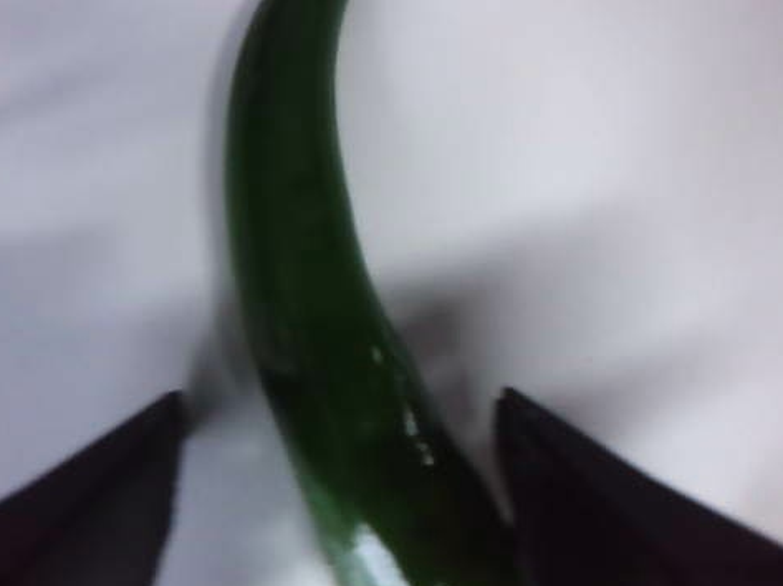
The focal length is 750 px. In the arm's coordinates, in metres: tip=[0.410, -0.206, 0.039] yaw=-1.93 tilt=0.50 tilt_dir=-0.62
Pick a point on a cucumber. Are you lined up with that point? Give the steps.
Cucumber: pixel (336, 365)
Spot straight below the gripper: (339, 416)
Gap right in the image ≈ -0.003 m
Gap up in the image ≈ 0.010 m
Image right, in the arm's axes = (cos(yaw), sin(yaw)) = (cos(-1.93), sin(-1.93)) = (-0.352, -0.936)
Image up, in the arm's axes = (-sin(yaw), cos(yaw)) = (0.936, -0.352)
Move = gap right · image right + gap up · image up = -0.003 · (-0.352, -0.936) + 0.010 · (0.936, -0.352) = (0.010, -0.001) m
New position = tip + move = (0.410, -0.206) + (0.010, -0.001) = (0.420, -0.207) m
Length of the move = √(0.010² + (-0.001)²) = 0.010 m
Lined up (within 0.02 m)? 0.010 < 0.02, so yes
